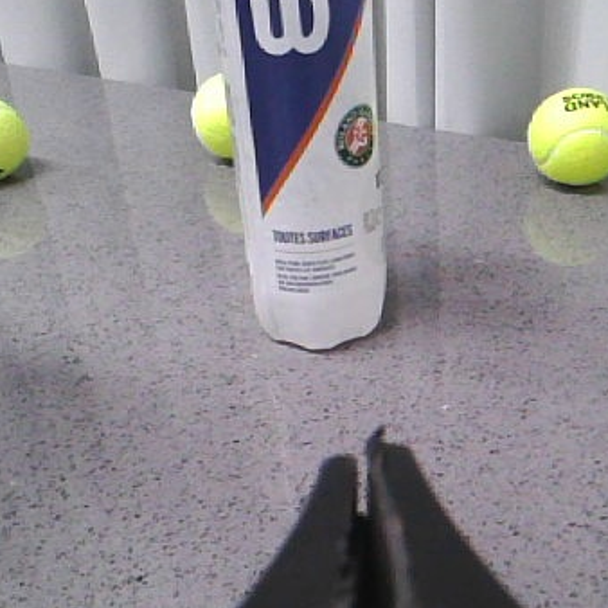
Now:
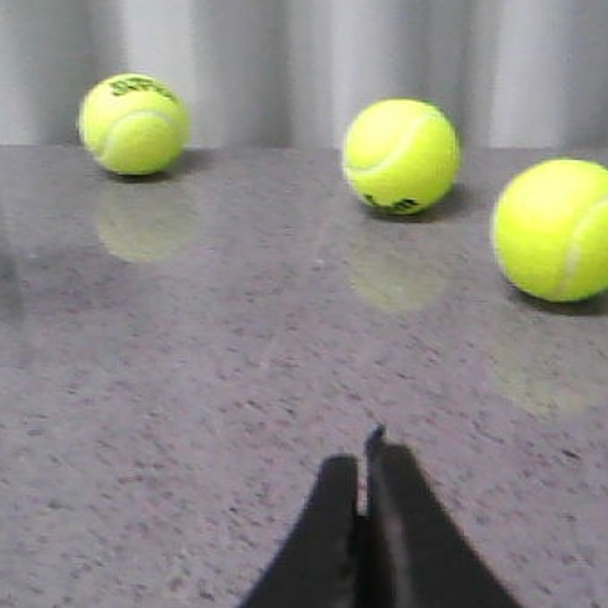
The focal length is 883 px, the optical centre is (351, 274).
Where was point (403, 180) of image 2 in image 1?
out of view
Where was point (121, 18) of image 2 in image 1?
[579, 25]
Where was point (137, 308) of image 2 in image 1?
[577, 339]
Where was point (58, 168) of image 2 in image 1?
[498, 165]
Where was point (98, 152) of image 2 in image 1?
[540, 159]
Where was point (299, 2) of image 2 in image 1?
out of view
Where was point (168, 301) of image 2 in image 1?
[606, 337]
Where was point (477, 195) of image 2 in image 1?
out of view
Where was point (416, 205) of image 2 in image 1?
out of view
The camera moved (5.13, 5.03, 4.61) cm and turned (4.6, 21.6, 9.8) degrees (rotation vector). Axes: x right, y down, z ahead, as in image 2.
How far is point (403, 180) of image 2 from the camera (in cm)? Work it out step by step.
In image 1: out of view, so can't triangulate
Depth: about 50.0 cm
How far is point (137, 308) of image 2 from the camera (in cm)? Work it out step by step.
In image 1: (577, 339)
Lens distortion: small
With the camera's turn undone = (577, 339) rotated by (-4.6, -21.6, -9.8) degrees = (254, 398)
Shift in x = 254 - 137 = 117 px
Pixels from centre = 254 - 351 = -97 px
Depth = (focal length * move right - pixels from centre * move ahead) / shift = (883 * 5.13 - (-97) * 4.61) / 117 = (4529.79 - (-447.17)) / 117 = 4976.96 / 117 = 42.5 cm
